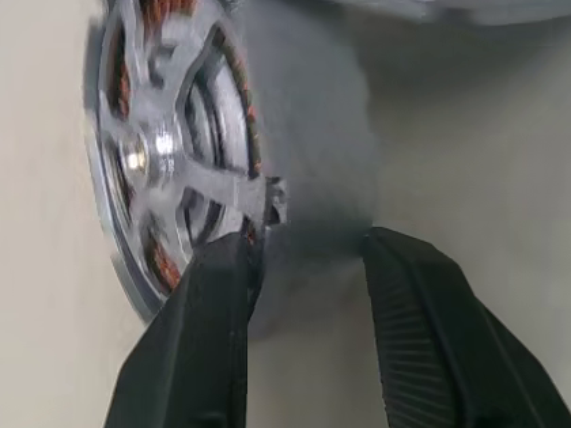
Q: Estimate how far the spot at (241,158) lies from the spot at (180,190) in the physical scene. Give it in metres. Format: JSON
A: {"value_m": 0.025}
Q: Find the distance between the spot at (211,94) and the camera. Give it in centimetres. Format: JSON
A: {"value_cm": 10.9}
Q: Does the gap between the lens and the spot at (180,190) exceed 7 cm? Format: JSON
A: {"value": true}
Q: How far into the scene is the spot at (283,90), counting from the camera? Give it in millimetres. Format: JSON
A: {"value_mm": 91}
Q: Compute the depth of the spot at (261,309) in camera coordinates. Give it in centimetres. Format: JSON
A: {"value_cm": 10.0}
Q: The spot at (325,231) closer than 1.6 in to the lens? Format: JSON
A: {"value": false}
